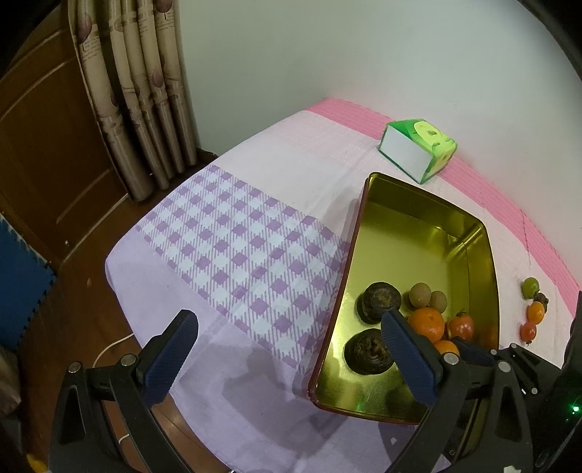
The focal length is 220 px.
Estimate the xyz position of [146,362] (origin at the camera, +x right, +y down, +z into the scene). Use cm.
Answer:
(-5.2, 4.2, 6.2)

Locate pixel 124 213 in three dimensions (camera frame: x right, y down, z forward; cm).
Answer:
(-82.9, -17.5, 90.0)

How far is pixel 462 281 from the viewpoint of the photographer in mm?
217

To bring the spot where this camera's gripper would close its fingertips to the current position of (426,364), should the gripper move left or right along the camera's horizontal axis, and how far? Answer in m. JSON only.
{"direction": "right", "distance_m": 0.050}

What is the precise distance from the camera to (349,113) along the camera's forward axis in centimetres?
42.5

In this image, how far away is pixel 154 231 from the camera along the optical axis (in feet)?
0.76

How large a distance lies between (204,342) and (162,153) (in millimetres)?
969

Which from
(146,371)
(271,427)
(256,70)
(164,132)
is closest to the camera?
(146,371)

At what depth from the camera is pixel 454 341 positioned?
0.15m

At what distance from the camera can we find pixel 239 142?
82.7cm

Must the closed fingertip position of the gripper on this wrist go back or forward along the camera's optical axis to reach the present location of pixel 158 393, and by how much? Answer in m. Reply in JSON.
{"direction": "back", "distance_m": 0.071}

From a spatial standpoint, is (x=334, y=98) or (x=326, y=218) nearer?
(x=326, y=218)

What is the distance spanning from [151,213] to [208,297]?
0.471 ft

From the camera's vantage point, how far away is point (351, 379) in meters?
0.16

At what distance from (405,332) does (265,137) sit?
0.35 m

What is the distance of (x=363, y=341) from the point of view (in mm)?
164

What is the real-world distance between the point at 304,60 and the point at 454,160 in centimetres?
44.6

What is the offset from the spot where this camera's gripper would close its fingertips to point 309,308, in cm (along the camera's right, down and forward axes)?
(1.9, 2.0, 6.6)

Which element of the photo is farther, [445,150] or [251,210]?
[445,150]

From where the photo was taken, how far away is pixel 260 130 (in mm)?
717

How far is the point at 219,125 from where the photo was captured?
31.83 inches

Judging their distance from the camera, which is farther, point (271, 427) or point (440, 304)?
point (440, 304)

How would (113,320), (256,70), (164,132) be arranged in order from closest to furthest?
(256,70) → (113,320) → (164,132)

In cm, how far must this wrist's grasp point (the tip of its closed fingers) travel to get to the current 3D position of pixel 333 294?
8.5

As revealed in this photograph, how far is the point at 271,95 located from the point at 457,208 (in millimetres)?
613

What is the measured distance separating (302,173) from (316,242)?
113 millimetres

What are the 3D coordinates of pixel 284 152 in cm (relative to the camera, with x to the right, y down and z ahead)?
(-0.7, -14.2, 31.6)
